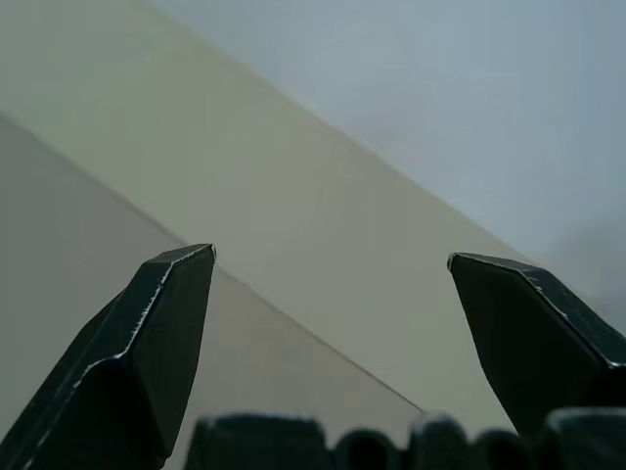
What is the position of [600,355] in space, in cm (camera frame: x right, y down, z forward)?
(4.4, 1.8, 5.8)

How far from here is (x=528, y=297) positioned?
70 mm

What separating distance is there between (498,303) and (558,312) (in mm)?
15

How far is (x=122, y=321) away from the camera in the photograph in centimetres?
6.1

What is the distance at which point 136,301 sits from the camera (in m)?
0.065

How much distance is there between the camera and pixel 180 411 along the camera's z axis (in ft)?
0.244

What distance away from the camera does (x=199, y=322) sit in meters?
0.090

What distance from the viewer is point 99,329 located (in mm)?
60

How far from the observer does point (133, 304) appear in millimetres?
64

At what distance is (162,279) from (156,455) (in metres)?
0.031

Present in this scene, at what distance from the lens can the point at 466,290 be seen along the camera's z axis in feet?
0.309

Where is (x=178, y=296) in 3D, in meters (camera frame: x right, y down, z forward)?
(-0.025, 0.012, 0.074)

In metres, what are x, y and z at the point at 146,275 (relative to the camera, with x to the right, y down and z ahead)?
(-0.030, 0.008, 0.071)

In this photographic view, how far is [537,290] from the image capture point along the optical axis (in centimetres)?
6.9

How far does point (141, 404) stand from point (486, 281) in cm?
7.1
